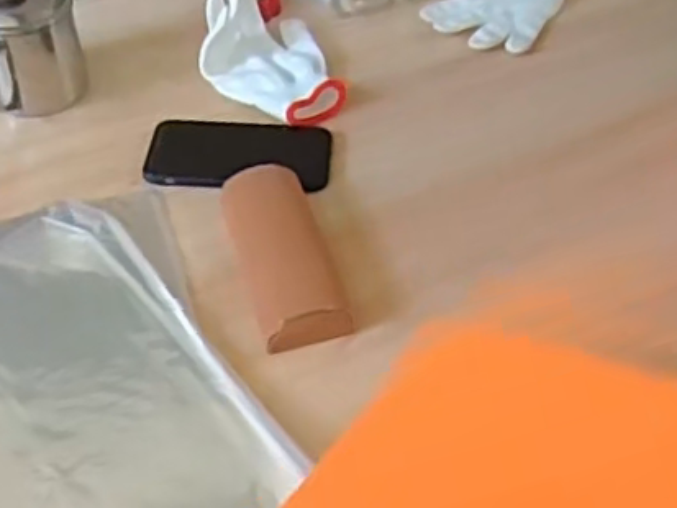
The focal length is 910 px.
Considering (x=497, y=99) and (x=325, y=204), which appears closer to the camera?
(x=325, y=204)

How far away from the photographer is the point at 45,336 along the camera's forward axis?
2.159ft

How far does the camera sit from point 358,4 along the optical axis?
38.88 inches

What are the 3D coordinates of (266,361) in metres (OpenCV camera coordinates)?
(-0.050, 0.075, 0.646)

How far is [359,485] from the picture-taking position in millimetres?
468

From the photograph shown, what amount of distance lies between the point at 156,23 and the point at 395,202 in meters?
0.354

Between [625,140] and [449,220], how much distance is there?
0.214 m

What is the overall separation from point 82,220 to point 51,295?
7.0cm

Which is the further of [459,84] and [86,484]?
[459,84]

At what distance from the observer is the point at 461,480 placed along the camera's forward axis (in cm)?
45.6

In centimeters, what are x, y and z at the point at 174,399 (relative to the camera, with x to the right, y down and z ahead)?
(-10.8, 9.6, 61.3)

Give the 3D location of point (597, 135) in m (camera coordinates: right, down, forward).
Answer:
(0.238, -0.109, 0.824)

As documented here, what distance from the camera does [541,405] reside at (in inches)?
18.06

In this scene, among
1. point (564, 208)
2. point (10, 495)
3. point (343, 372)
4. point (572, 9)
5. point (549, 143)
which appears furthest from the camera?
point (572, 9)

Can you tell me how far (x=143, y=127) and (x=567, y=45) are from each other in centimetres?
44.4

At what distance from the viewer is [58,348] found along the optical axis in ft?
2.135

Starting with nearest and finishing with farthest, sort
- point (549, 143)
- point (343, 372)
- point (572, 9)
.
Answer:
point (343, 372) → point (549, 143) → point (572, 9)

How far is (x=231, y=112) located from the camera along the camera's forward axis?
0.839 metres

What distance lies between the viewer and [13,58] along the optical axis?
0.806 meters

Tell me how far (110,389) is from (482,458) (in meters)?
0.280

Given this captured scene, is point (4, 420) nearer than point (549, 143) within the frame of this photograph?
Yes

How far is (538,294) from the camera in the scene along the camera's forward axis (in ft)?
2.176

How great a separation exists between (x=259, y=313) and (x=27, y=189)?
257mm
